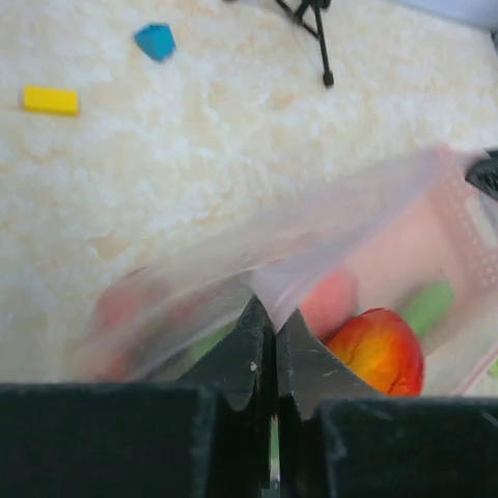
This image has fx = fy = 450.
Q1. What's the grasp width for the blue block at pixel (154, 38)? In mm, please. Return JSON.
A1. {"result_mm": 40}

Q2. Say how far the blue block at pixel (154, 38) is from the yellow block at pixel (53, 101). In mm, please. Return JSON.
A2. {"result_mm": 142}

